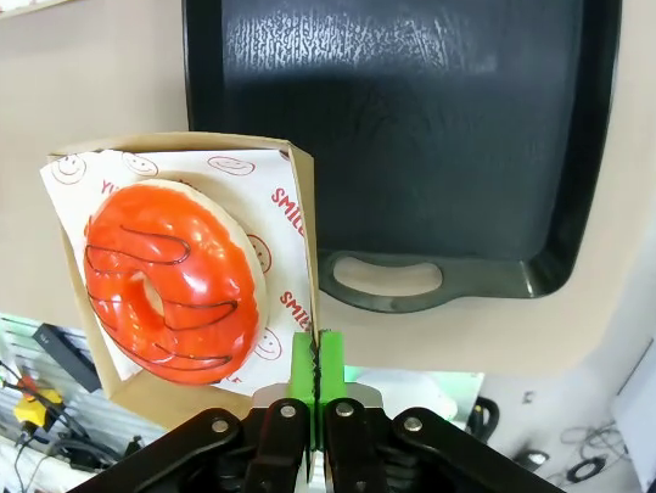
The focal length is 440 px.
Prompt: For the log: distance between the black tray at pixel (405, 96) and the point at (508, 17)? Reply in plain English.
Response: The segment joining the black tray at pixel (405, 96) and the point at (508, 17) has a length of 9.2 centimeters.

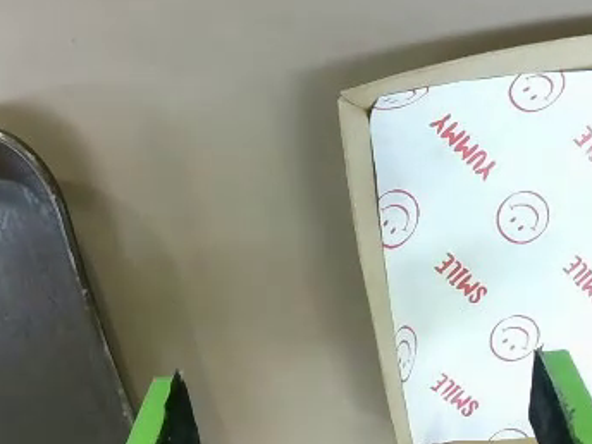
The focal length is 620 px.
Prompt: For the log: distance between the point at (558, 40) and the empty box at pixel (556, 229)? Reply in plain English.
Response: The segment joining the point at (558, 40) and the empty box at pixel (556, 229) has a length of 6.2 centimeters.

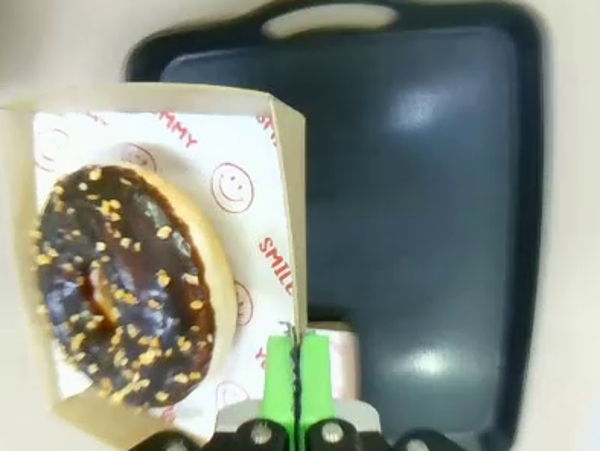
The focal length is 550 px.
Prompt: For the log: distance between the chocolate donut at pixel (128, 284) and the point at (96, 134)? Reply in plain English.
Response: The segment joining the chocolate donut at pixel (128, 284) and the point at (96, 134) has a length of 5.3 centimeters.

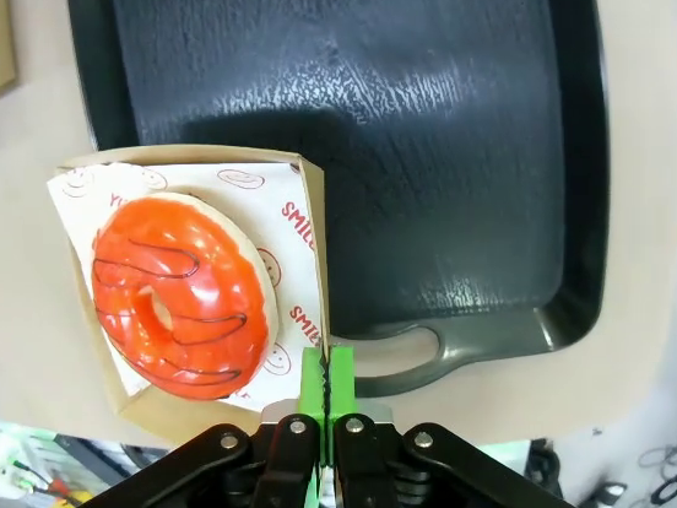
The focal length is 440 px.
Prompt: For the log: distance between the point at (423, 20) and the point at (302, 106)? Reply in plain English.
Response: The segment joining the point at (423, 20) and the point at (302, 106) has a length of 8.2 centimeters.

